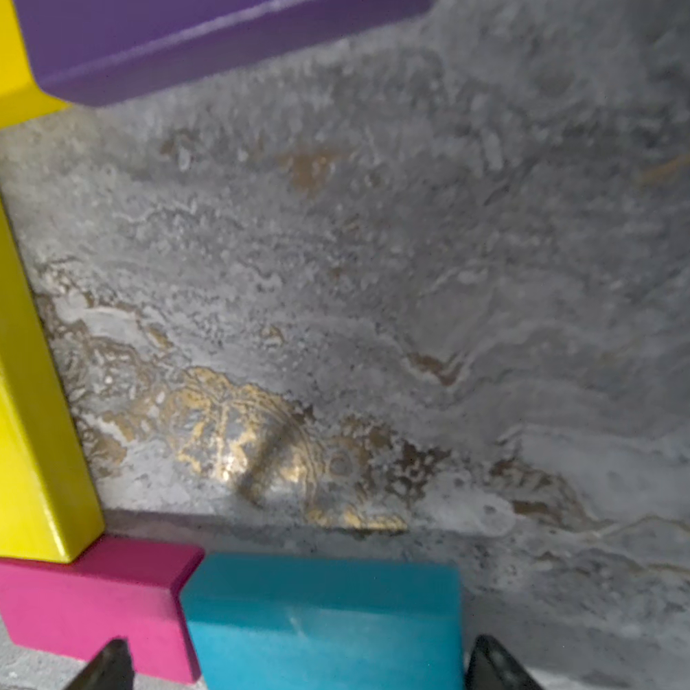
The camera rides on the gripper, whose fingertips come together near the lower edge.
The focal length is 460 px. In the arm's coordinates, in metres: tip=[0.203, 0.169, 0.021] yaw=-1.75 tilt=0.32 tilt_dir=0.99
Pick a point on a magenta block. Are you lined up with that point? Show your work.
Magenta block: pixel (94, 605)
Where the gripper would land: (310, 657)
Error right in the picture ≈ -0.056 m
Error up in the picture ≈ -0.003 m
Picture right, in the arm's axes = (cos(yaw), sin(yaw)) = (cos(-1.75), sin(-1.75)) = (-0.178, -0.984)
Picture up, in the arm's axes = (-sin(yaw), cos(yaw)) = (0.984, -0.178)
Move = error right * picture right + error up * picture up = -0.056 * (-0.178, -0.984) + (-0.003) * (0.984, -0.178) = (0.007, 0.056) m
New position = tip + move = (0.203, 0.169) + (0.007, 0.056) = (0.210, 0.225) m
Distance to move = sqrt(0.007^2 + 0.056^2) = 0.056 m
Lined up (within 0.02 m)? 0.056 >= 0.02, so no
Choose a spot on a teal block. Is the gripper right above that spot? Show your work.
Teal block: pixel (321, 635)
Where the gripper would land: (310, 657)
Error right in the picture ≈ 0.002 m
Error up in the picture ≈ 0.006 m
Picture right, in the arm's axes = (cos(yaw), sin(yaw)) = (cos(-1.75), sin(-1.75)) = (-0.178, -0.984)
Picture up, in the arm's axes = (-sin(yaw), cos(yaw)) = (0.984, -0.178)
Move = error right * picture right + error up * picture up = 0.002 * (-0.178, -0.984) + 0.006 * (0.984, -0.178) = (0.006, -0.003) m
New position = tip + move = (0.203, 0.169) + (0.006, -0.003) = (0.209, 0.166) m
Distance to move = sqrt(0.006^2 + (-0.003)^2) = 0.007 m
Lined up (within 0.02 m)? 0.007 < 0.02, so yes
